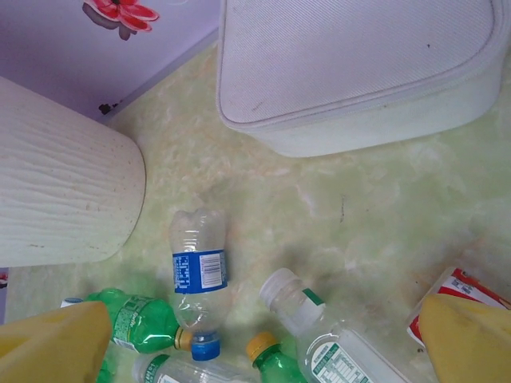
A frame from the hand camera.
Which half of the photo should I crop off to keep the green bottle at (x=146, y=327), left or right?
Right.

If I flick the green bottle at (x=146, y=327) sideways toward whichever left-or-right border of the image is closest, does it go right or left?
Left.

